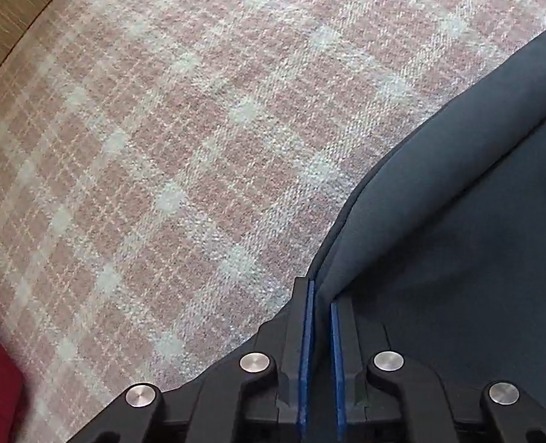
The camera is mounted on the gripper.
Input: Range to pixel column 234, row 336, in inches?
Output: 5.5 inches, roughly.
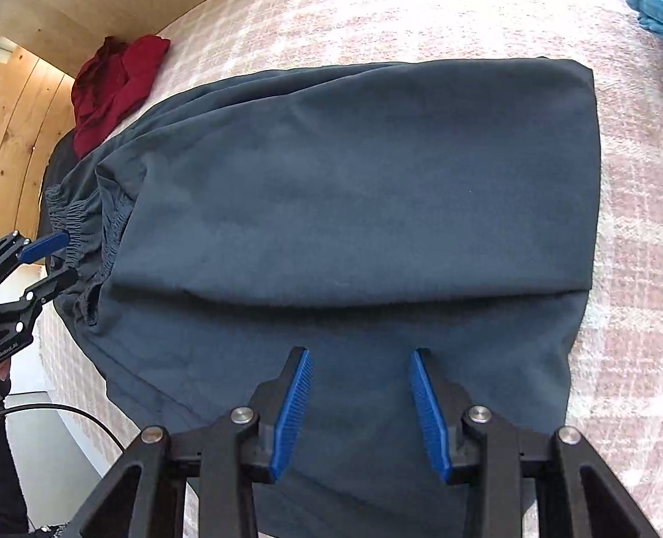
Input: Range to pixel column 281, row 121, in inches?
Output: 6.1 inches, roughly.
